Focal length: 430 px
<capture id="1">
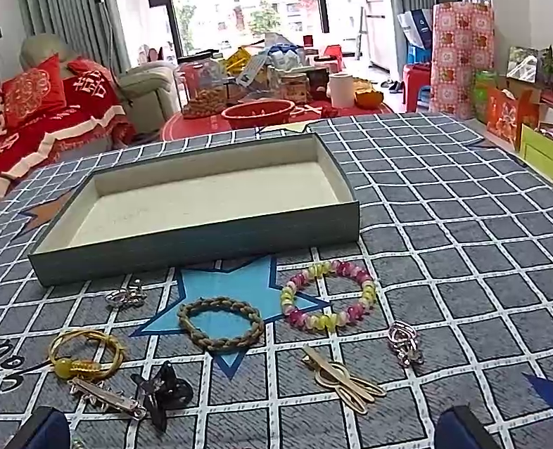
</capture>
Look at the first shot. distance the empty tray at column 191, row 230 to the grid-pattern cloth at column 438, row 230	8 inches
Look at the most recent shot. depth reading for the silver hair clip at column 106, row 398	9 inches
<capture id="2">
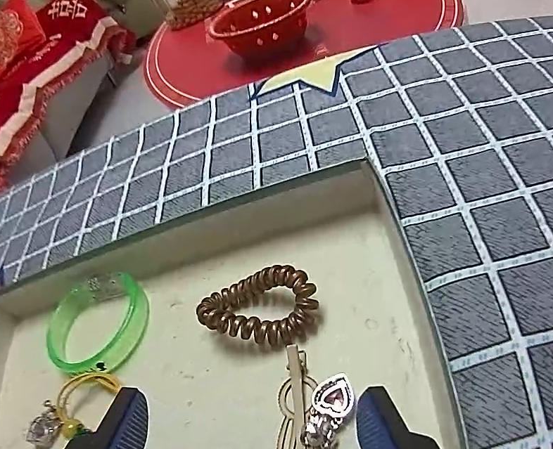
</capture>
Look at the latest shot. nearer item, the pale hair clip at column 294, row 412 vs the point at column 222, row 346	the pale hair clip at column 294, row 412
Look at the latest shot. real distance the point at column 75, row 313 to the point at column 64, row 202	7 inches
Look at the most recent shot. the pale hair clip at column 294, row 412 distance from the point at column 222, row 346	2 inches
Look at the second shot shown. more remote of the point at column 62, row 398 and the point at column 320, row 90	the point at column 320, row 90
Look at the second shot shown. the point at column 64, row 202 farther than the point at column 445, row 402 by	10 inches
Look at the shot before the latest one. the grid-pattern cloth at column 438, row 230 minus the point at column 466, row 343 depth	5 inches
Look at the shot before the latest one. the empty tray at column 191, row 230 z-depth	13 inches
